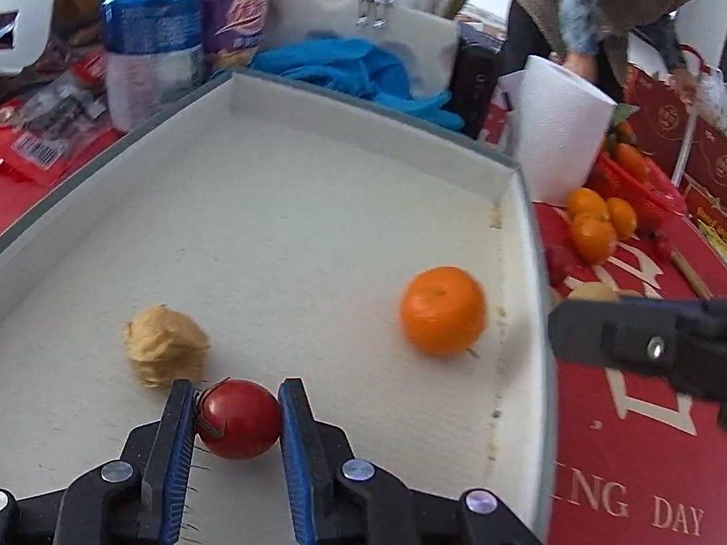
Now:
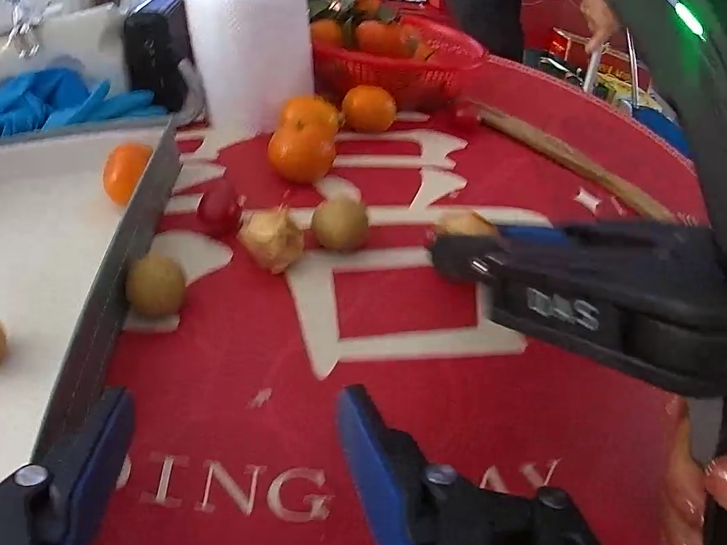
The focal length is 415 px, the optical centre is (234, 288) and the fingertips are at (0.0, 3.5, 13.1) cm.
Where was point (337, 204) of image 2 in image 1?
[612, 291]
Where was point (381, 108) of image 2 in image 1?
[629, 222]
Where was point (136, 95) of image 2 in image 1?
[452, 116]
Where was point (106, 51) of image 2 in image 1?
[441, 64]
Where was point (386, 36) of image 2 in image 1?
[638, 163]
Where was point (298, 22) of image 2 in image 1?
[601, 128]
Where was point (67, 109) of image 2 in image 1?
[396, 97]
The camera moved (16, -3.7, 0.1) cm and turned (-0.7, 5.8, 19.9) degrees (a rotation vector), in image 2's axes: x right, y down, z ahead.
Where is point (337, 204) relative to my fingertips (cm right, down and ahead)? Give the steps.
Match in image 1: (612, 291)
Lens distortion: too large to triangulate
Depth ≈ 18.1 cm
Right of the camera ≈ 4.6 cm
Down from the camera ≈ -3.8 cm
From the fingertips = (right, down, depth) − fingertips = (4.6, -3.8, 18.1) − (0.0, 3.5, 13.1) = (4.6, -7.3, 5.0) cm
Is that point where the fingertips would close? no
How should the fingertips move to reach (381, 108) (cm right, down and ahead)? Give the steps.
Match in image 1: (629, 222)
Lens distortion: too large to triangulate
Depth ≈ 24.2 cm
Right of the camera ≈ 9.6 cm
Down from the camera ≈ -11.8 cm
From the fingertips = (right, down, depth) − fingertips = (9.6, -11.8, 24.2) − (0.0, 3.5, 13.1) = (9.6, -15.3, 11.1) cm
Is that point where the fingertips would close? no
